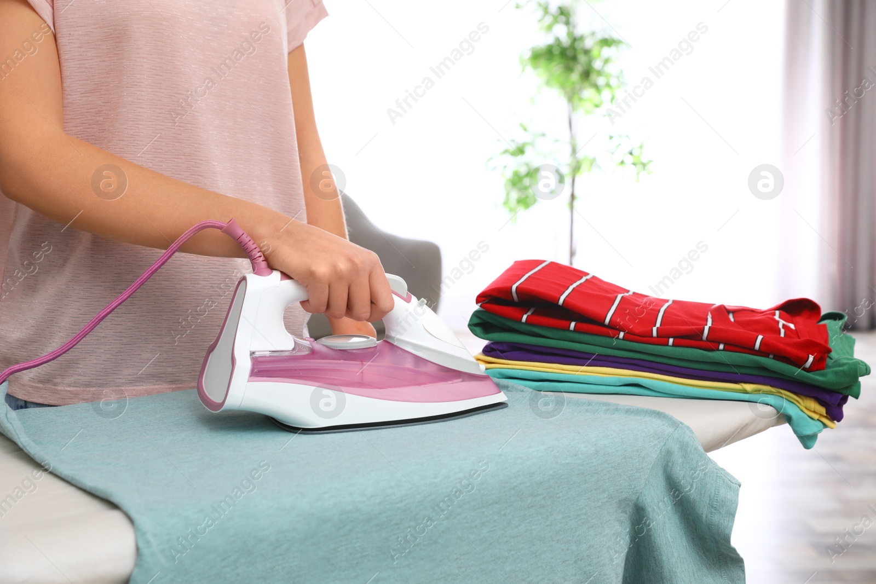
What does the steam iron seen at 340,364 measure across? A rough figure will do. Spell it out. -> five inches
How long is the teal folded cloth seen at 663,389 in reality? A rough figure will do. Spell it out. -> thirteen inches
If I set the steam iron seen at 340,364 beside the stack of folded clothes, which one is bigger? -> the stack of folded clothes
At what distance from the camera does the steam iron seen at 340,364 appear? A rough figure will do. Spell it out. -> twenty-eight inches
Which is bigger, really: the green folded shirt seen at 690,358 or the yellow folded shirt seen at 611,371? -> the green folded shirt
